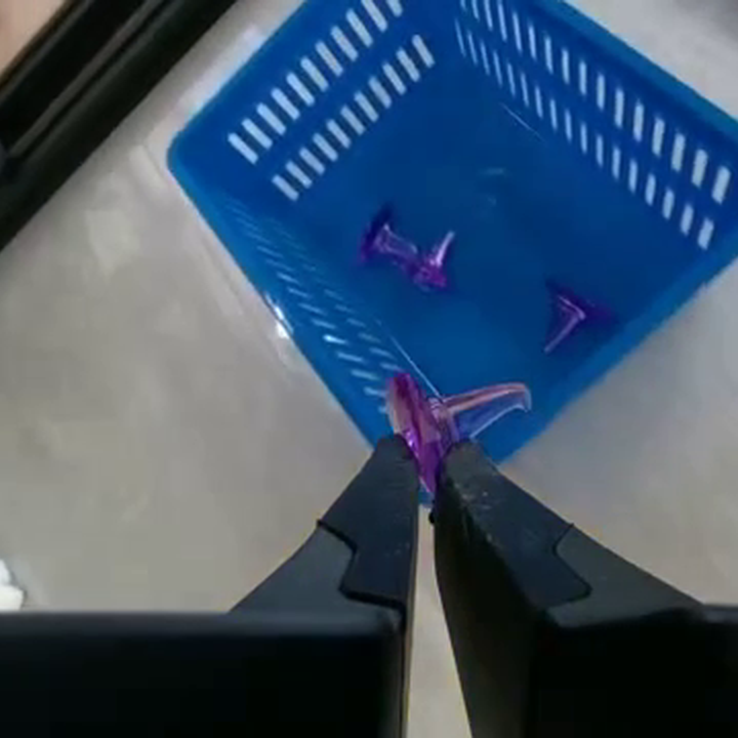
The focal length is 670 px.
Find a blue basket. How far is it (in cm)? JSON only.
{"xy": [474, 113], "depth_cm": 24.0}
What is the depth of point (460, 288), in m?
0.23
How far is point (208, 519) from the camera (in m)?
0.25
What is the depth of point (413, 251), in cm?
23.7
